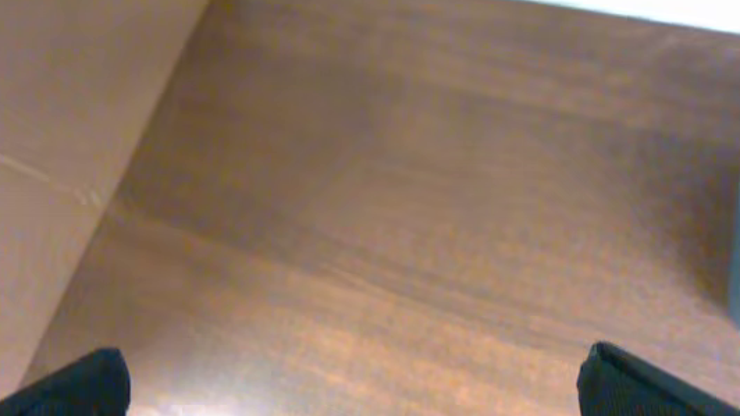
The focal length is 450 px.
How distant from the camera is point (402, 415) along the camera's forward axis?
18.24 inches

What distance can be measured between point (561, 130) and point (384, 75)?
229mm

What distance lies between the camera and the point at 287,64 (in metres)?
0.621

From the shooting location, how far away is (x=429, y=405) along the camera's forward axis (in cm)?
46.2

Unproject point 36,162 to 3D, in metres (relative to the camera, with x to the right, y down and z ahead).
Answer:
(-0.363, -0.050, 0.481)

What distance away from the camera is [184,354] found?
518mm

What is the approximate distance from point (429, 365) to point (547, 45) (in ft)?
1.360

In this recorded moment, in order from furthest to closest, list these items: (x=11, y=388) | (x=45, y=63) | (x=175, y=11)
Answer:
1. (x=175, y=11)
2. (x=11, y=388)
3. (x=45, y=63)

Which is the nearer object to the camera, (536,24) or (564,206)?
(564,206)

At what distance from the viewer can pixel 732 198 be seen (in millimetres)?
482

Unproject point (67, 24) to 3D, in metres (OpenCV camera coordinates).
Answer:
(-0.322, -0.195, 0.471)

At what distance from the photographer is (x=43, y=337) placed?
21.64 inches

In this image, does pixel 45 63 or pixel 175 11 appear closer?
pixel 45 63

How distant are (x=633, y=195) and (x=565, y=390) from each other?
0.729 ft

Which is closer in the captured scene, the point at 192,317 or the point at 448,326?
the point at 448,326

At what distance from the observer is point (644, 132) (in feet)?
1.698

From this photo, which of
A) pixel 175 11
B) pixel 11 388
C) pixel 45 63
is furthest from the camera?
pixel 175 11

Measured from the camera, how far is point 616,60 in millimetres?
550

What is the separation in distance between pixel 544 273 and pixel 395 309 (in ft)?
0.540

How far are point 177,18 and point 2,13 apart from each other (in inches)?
9.57

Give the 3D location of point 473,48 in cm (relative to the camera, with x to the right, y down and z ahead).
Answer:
(13.3, -20.6, 58.5)

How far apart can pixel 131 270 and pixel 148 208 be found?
0.272 feet

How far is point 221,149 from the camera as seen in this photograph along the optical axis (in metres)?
0.594
